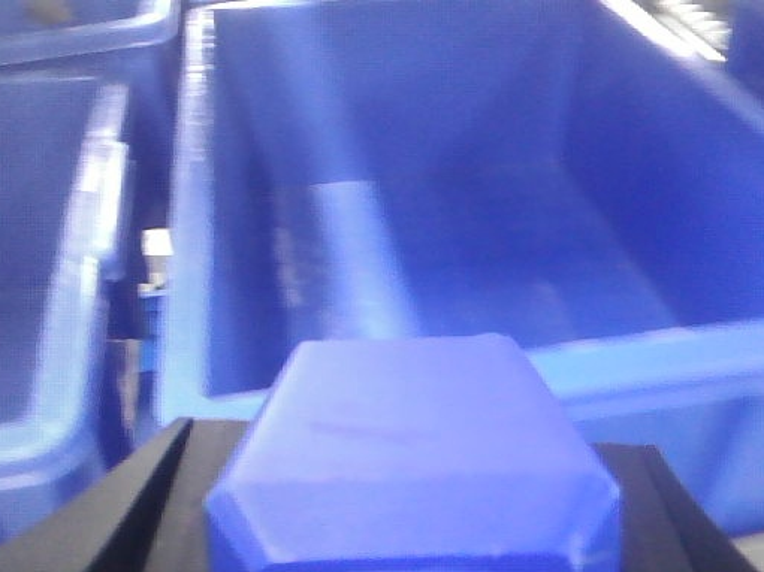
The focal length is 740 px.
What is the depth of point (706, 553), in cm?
8.4
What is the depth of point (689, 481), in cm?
34.4
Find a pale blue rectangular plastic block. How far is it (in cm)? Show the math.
Position in the image: (414, 511)
Opposite edges: (210, 526), (618, 526)
Size in pixels = 618 - 210 = 408 px
Physical size ≈ 4.0 cm
Depth = focal length * physical size / size in pixels = 740 * 4.0 / 408 = 7.3 cm
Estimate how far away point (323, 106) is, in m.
0.657
